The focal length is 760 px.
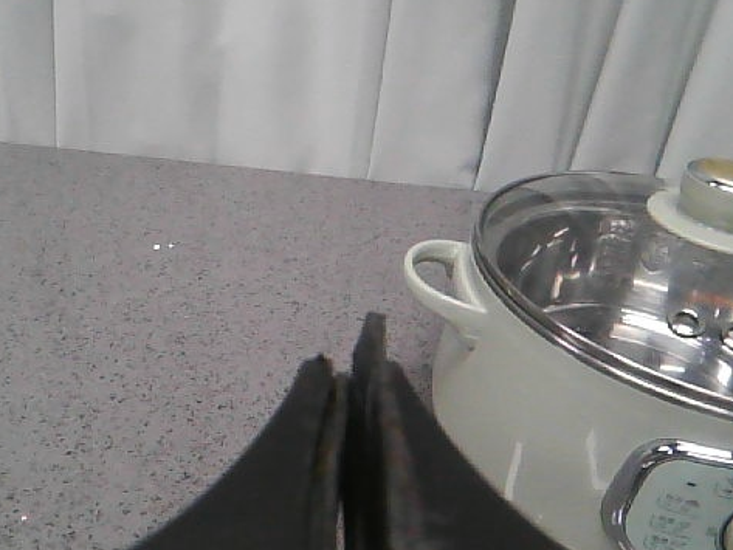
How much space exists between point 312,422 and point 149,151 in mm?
714

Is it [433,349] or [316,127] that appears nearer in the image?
[433,349]

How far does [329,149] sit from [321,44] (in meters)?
0.11

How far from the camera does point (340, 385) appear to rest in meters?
0.12

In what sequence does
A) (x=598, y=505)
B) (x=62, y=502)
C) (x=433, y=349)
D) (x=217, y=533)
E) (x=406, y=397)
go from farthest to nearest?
(x=433, y=349), (x=62, y=502), (x=598, y=505), (x=406, y=397), (x=217, y=533)

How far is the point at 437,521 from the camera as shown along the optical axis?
75 millimetres

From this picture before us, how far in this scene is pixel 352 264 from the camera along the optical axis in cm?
63.9

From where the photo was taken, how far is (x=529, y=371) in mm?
354

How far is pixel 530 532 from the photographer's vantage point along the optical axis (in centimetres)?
7.5

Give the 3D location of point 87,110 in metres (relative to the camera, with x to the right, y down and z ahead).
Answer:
(-0.273, -0.161, 0.739)

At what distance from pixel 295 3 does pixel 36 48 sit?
244 millimetres

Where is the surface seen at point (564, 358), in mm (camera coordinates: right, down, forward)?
(87, 37, 338)

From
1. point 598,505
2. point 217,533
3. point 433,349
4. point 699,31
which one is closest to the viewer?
point 217,533

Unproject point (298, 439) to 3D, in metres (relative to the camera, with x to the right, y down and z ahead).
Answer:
(-0.009, 0.020, 0.096)

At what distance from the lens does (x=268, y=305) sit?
1.878ft

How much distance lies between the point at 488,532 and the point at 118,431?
1.337 feet

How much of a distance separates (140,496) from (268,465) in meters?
0.35

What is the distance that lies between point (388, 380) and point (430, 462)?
0.086 ft

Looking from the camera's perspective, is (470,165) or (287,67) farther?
(470,165)

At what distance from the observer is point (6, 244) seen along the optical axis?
599mm

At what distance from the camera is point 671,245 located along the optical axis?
15.04 inches

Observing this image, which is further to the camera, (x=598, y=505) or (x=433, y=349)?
(x=433, y=349)

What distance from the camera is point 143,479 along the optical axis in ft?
1.37
